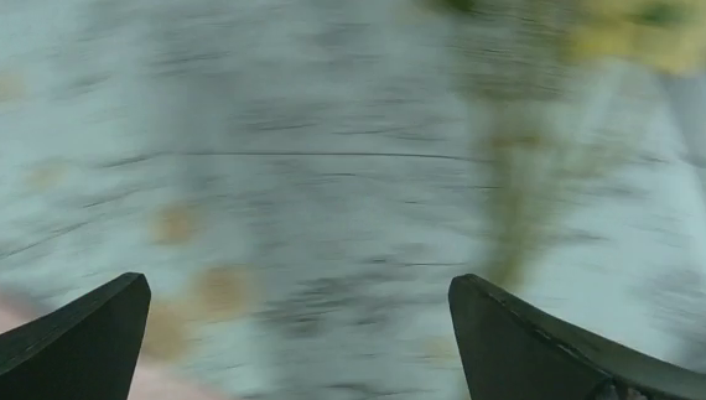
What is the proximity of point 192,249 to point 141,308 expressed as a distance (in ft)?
0.362

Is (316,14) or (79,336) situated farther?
(316,14)

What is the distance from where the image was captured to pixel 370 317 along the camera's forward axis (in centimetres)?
25.0

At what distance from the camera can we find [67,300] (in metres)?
0.251

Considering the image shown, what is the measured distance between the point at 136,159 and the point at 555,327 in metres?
0.204

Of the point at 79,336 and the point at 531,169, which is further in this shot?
the point at 531,169

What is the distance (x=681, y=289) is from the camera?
0.810 ft

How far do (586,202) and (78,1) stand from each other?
0.247 m

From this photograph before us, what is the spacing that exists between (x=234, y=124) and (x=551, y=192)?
0.145 meters

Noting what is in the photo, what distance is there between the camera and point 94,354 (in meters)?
0.107

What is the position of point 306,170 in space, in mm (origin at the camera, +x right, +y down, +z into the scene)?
(-22, -13, 245)

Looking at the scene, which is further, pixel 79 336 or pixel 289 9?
pixel 289 9

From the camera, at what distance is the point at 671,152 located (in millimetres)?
242

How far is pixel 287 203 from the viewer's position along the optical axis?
0.246m

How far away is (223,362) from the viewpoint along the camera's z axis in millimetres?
253

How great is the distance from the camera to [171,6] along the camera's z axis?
0.786ft

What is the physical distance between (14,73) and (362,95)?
16.6cm

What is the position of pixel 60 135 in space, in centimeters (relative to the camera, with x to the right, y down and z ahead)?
(-14.1, -3.1, 24.5)

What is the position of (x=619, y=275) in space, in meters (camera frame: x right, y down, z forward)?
(0.117, 0.034, 0.247)

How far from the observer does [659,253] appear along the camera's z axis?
0.246 meters

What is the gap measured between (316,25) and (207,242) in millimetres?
111
